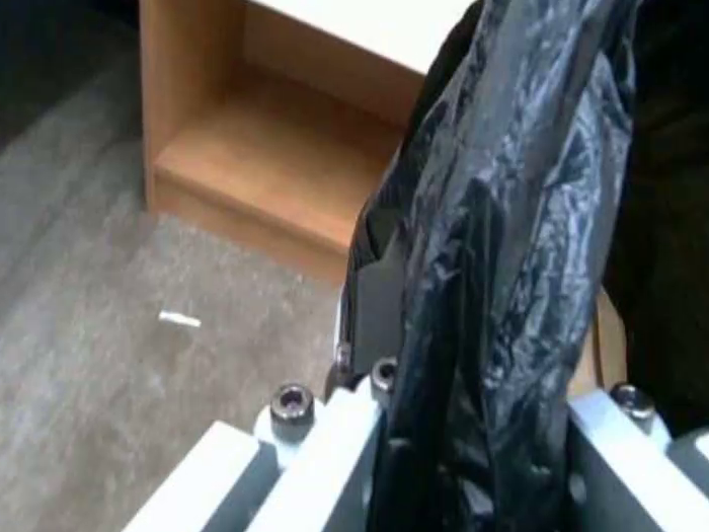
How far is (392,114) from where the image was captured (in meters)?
0.881

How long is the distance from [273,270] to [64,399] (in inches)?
10.76

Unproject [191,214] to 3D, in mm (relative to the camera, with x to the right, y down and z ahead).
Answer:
(-225, -54, 700)

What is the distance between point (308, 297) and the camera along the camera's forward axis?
2.220ft

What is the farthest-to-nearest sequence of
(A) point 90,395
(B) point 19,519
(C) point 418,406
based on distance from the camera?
(A) point 90,395 > (B) point 19,519 > (C) point 418,406

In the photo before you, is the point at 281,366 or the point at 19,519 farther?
the point at 281,366

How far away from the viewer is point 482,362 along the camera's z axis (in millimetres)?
83

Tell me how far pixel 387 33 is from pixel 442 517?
1.521ft

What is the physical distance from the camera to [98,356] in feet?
1.827

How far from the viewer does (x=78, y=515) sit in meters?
0.457

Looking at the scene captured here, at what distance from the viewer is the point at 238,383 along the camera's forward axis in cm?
57.4

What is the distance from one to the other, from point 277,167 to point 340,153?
0.111 meters

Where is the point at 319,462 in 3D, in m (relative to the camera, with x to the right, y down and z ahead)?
(-0.006, 0.025, 0.084)

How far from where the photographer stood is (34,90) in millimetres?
805

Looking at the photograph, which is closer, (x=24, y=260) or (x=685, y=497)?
(x=685, y=497)

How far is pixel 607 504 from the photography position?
80 mm

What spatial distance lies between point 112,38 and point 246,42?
28.7 cm

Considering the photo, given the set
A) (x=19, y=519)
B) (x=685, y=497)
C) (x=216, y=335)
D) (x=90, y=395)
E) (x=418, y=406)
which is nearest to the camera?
(x=685, y=497)

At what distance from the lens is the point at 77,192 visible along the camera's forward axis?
2.280ft

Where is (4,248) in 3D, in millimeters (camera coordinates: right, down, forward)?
(-421, -16, 612)

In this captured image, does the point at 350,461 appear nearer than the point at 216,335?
Yes

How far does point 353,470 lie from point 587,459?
4.1 centimetres

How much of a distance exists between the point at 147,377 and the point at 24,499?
0.136 m
